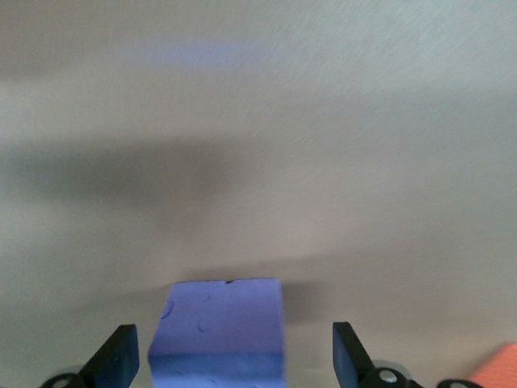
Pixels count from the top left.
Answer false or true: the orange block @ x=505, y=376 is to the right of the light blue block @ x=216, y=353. True
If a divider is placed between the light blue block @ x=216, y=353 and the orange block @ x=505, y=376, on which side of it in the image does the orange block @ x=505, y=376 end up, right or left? Right
